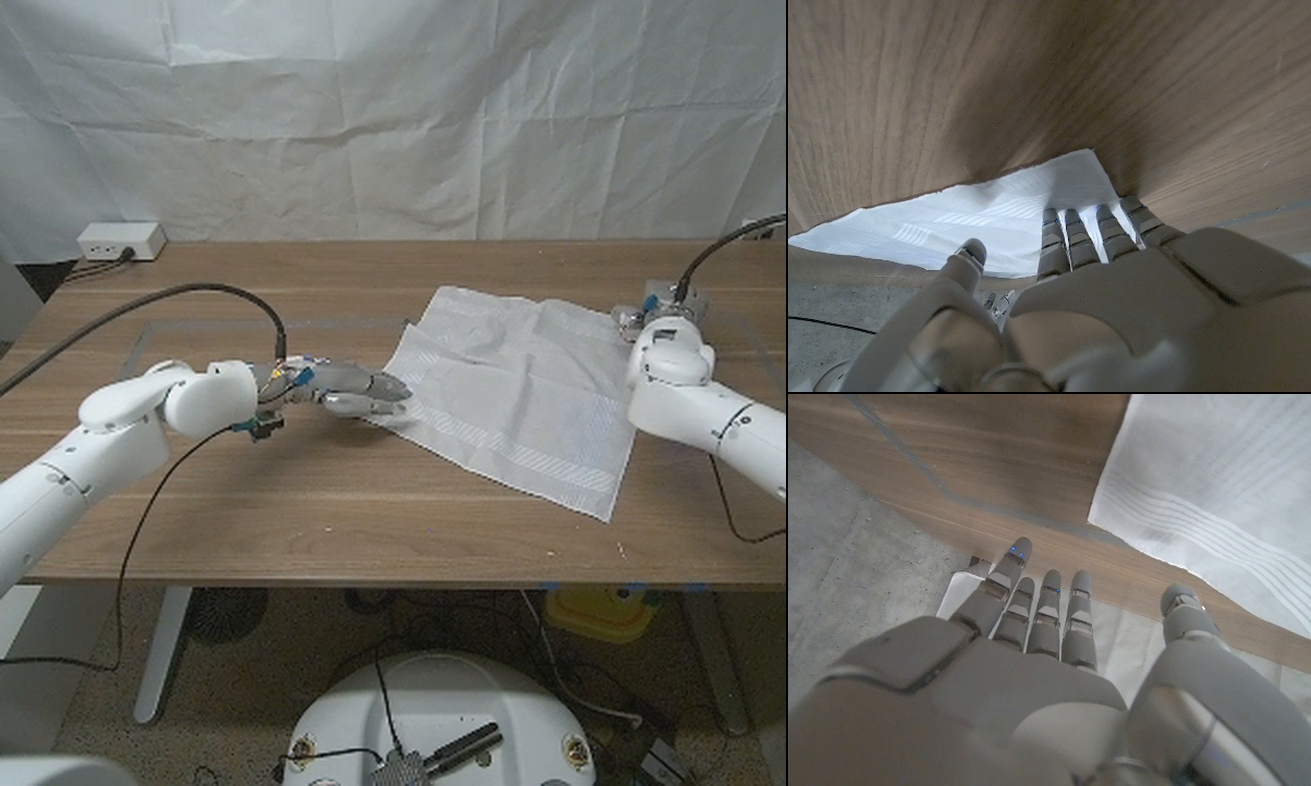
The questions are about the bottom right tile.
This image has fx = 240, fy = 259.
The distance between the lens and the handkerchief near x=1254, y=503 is 110 mm.
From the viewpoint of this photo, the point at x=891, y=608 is 483 mm away.
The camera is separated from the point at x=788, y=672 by 367 mm.
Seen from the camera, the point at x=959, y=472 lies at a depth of 212 mm.
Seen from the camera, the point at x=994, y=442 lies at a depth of 154 mm.
